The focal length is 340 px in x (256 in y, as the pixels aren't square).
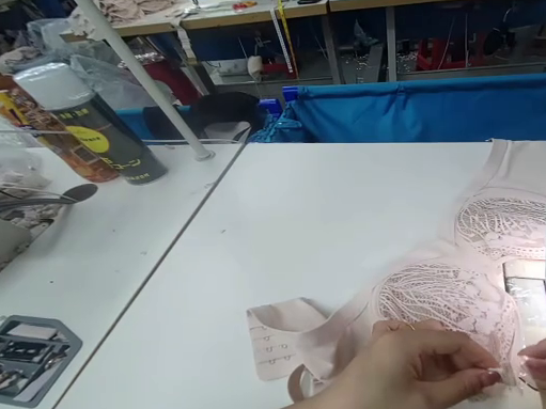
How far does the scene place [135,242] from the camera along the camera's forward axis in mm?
488

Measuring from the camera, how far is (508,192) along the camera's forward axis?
0.371m

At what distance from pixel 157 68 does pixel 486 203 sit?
8.103 feet

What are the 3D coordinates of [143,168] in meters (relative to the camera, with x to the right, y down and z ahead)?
(-0.190, -0.067, 0.609)

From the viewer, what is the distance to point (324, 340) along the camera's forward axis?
0.808 feet

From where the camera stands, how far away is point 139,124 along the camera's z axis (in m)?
0.920

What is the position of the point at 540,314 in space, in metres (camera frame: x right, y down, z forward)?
(0.240, 0.130, 0.243)

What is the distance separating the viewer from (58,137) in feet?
1.894

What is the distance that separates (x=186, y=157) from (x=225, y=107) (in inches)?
9.21

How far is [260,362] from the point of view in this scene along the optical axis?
28.8cm

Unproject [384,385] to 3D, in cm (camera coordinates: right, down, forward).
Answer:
(6.2, 13.9, 16.6)

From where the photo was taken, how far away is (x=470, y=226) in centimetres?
32.9

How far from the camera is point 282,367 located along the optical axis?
277 millimetres

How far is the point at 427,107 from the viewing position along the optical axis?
0.702 metres
